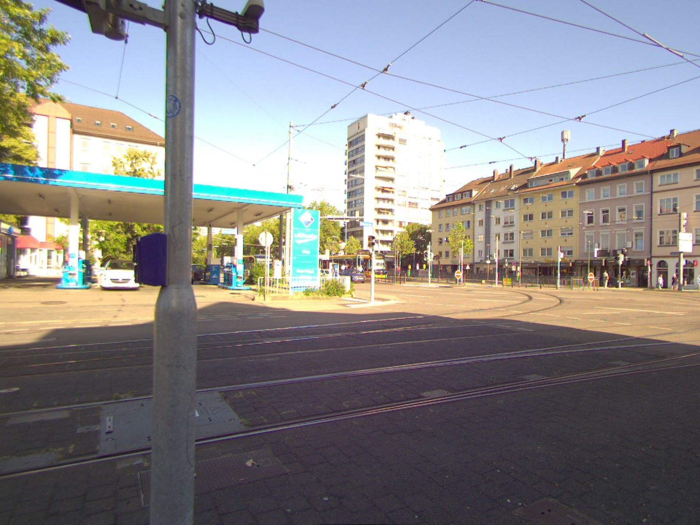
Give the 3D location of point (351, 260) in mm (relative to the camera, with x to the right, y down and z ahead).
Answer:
(149, -187, 58479)

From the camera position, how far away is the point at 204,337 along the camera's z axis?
802cm

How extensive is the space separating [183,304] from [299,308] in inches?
160

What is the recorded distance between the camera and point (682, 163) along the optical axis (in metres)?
50.6

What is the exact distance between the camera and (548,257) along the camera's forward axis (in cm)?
6494

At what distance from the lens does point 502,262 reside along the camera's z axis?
244 ft

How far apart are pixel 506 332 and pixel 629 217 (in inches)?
2285

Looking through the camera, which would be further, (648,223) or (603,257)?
(603,257)

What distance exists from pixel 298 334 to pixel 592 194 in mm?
63823

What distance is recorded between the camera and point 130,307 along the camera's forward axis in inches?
559

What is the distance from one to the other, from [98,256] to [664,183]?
2721 inches

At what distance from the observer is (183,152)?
183 centimetres

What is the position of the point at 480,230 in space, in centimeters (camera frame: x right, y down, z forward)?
(2422, -566, 7923)

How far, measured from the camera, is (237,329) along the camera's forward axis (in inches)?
361

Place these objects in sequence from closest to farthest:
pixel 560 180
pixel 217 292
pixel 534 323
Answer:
pixel 534 323, pixel 217 292, pixel 560 180

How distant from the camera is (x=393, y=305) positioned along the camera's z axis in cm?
1615

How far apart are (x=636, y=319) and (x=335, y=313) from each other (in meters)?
8.50

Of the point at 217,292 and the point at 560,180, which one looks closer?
the point at 217,292

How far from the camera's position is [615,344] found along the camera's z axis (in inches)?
306

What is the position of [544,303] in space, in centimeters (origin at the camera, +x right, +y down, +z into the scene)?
(764, 157, 1666)

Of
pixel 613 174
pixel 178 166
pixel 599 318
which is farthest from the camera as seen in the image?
pixel 613 174

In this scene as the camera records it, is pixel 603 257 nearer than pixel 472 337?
No

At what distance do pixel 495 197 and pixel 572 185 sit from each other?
48.9 ft
